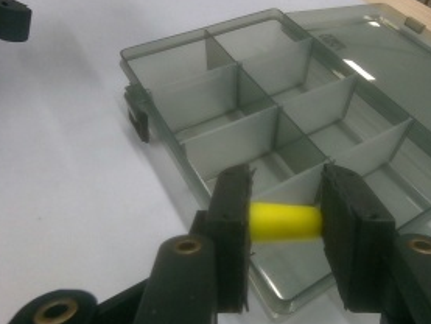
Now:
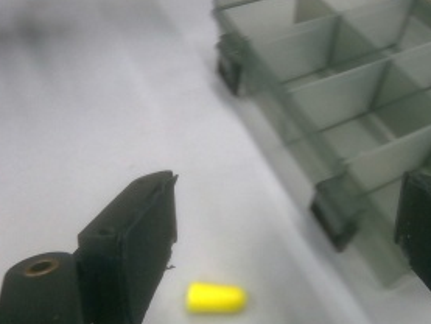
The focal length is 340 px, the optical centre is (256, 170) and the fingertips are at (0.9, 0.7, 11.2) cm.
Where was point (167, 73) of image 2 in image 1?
[82, 121]
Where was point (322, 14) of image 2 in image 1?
[226, 62]
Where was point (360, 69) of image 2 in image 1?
[252, 116]
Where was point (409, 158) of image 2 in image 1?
[306, 193]
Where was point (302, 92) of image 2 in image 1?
[196, 141]
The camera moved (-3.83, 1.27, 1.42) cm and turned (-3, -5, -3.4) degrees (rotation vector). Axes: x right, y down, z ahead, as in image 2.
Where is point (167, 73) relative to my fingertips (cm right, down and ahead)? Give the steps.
In image 1: (82, 121)
Lens distortion: small
With the camera's turn undone = (82, 121) rotated by (3, 5, 3.4) degrees = (120, 96)
Shift in x = 120 − 167 = -47 px
Pixels from centre = 120 − 256 = -136 px
Depth = (focal length × move right − pixels from centre × move ahead) / shift = (340 × (-3.83) − (-136) × 1.42) / (-47) = (-1302.2 − (-193.12)) / (-47) = -1109.08 / (-47) = 23.6 cm
Right of the camera = (x − centre x) × depth / focal length = (167 − 256) × 23.6 / 340 = -6.2 cm
Down from the camera = (y − centre y) × depth / focal length = (73 − 170) × 23.6 / 340 = -6.7 cm
Offset = (right, down, depth) − fingertips = (-6.2, -6.7, 23.6) − (0.9, 0.7, 11.2) = (-7.1, -7.4, 12.4) cm
Between the fingers? no
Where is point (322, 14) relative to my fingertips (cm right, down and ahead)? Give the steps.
In image 1: (226, 62)
Lens distortion: small
With the camera's turn undone = (226, 62) rotated by (3, 5, 3.4) degrees = (263, 42)
Shift in x = 263 − 322 = -59 px
Pixels from centre = 263 − 256 = 7 px
Depth = (focal length × move right − pixels from centre × move ahead) / shift = (340 × (-3.83) − 7 × 1.42) / (-59) = (-1302.2 − 9.94) / (-59) = -1312.14 / (-59) = 22.2 cm
Right of the camera = (x − centre x) × depth / focal length = (322 − 256) × 22.2 / 340 = 4.3 cm
Down from the camera = (y − centre y) × depth / focal length = (14 − 170) × 22.2 / 340 = -10.2 cm
Offset = (right, down, depth) − fingertips = (4.3, -10.2, 22.2) − (0.9, 0.7, 11.2) = (3.4, -10.9, 11.0) cm
Between the fingers? no
